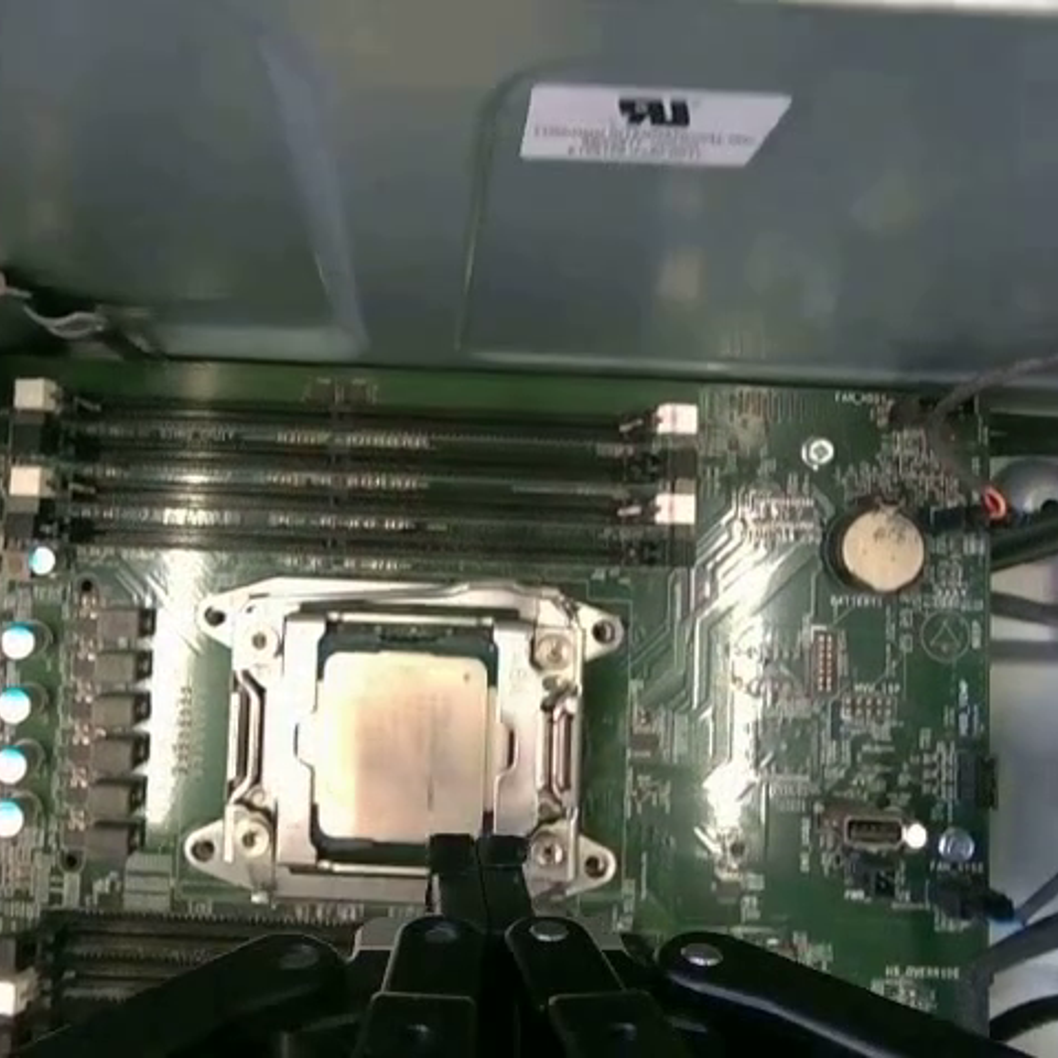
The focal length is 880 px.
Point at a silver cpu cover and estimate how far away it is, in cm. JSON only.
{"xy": [404, 710], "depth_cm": 20.3}
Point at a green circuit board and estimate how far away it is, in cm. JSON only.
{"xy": [774, 704], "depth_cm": 21.2}
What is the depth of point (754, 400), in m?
0.216
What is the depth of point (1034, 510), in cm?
22.7
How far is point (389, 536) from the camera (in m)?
0.212
